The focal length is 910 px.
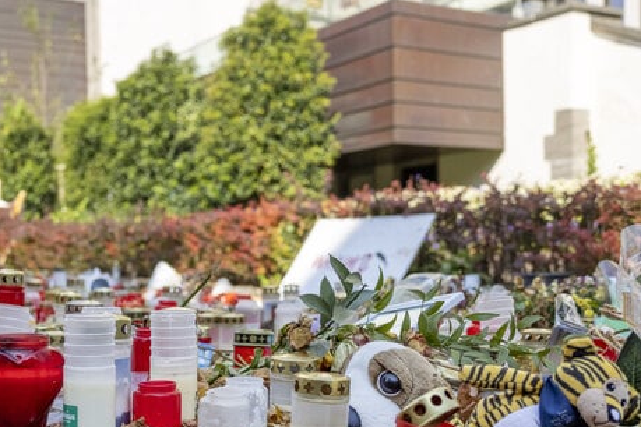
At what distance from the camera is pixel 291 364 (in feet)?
8.86

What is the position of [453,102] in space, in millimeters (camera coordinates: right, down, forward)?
(1949, -1629, 13960)

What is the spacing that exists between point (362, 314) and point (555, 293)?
2031 millimetres

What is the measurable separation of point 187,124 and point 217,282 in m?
7.56

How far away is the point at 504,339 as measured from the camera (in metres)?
3.57

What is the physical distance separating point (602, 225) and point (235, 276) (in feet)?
15.9

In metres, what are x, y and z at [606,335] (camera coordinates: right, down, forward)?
(1.00, 0.43, 3.27)

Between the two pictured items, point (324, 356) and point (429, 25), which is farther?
point (429, 25)

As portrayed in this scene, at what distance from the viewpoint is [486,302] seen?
395 centimetres

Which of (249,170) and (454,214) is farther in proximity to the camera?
(249,170)

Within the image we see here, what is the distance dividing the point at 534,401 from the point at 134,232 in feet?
30.6

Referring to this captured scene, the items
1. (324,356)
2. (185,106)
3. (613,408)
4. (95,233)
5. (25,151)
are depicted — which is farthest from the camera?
(25,151)

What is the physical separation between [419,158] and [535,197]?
927 cm

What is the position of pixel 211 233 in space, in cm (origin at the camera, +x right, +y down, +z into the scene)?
(-124, 23, 1028)

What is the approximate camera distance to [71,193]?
19324 millimetres

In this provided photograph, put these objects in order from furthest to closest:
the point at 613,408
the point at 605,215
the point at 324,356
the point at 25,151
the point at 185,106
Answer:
the point at 25,151, the point at 185,106, the point at 605,215, the point at 324,356, the point at 613,408

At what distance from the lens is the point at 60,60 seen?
85.1 ft

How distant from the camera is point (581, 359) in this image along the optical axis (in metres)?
2.41

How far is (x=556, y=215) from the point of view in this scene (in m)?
6.86

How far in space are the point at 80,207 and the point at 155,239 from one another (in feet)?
25.2

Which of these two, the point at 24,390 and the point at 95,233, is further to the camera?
the point at 95,233

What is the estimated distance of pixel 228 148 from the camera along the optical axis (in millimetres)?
13522

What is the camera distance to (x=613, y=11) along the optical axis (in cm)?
1437
